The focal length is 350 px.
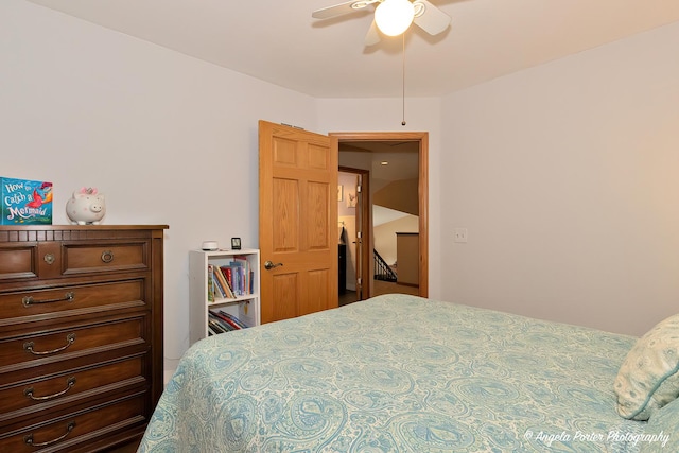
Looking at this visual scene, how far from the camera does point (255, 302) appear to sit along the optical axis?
8.75 ft

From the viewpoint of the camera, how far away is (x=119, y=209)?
2268 millimetres

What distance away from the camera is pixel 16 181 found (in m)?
1.68

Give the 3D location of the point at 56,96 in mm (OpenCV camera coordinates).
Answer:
(-1668, -770, 2057)

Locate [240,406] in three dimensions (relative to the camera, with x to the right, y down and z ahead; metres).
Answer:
(-0.27, 0.49, 0.95)

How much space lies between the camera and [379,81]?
9.98ft

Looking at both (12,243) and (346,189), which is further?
(346,189)

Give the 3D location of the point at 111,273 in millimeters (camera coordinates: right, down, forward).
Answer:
(-1176, 241, 1802)

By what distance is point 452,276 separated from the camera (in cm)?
336

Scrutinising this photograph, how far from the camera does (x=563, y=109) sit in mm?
2643

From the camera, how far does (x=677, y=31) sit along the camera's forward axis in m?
2.17

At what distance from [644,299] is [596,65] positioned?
1652 millimetres

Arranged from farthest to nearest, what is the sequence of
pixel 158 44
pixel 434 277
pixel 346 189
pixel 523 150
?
pixel 346 189
pixel 434 277
pixel 523 150
pixel 158 44

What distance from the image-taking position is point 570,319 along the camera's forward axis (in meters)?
2.62

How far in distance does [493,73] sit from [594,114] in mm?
838

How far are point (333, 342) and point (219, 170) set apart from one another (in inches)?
74.9

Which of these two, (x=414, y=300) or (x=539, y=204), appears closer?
(x=414, y=300)

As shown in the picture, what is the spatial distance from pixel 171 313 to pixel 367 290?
3107 millimetres

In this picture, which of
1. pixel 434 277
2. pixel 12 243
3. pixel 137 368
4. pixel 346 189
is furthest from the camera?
pixel 346 189

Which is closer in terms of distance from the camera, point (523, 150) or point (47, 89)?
point (47, 89)

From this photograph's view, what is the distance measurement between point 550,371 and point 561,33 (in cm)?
224

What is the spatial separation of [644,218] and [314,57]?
99.4 inches

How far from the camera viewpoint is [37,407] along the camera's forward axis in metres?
1.61
